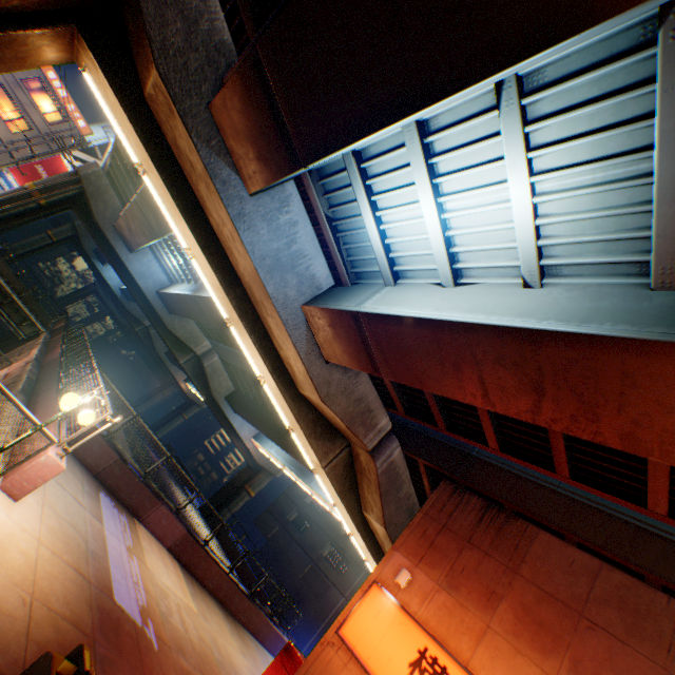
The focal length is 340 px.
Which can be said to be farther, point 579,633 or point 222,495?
point 222,495

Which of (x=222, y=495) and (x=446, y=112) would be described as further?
(x=222, y=495)

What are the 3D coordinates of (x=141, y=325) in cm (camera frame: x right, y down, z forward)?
(-2964, -184, 5112)

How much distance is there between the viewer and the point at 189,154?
8.28m

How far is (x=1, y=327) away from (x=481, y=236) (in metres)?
59.5

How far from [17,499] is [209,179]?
7.92m

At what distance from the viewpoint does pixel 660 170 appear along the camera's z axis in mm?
4129

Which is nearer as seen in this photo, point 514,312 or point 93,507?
point 514,312

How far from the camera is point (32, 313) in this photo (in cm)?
2494

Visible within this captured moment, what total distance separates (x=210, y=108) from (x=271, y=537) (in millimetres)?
46189

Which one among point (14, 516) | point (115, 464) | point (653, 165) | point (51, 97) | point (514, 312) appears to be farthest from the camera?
point (51, 97)

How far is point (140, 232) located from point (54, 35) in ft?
46.1

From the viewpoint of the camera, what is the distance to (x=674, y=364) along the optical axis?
4059mm

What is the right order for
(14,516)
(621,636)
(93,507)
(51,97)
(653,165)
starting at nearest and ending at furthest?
1. (653,165)
2. (14,516)
3. (621,636)
4. (93,507)
5. (51,97)

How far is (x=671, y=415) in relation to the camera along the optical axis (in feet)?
14.4

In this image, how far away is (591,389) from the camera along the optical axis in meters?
5.01

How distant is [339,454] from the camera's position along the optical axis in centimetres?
1386

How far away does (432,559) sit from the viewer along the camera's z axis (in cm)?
1005

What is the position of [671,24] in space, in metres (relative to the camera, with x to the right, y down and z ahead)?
(3.46, -3.24, 3.50)

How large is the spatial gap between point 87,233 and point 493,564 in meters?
55.2

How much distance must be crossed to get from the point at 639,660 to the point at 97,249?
173 ft

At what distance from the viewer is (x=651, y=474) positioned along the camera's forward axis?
6598 millimetres

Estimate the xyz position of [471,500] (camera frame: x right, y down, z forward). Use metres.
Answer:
(4.44, 5.38, 11.15)
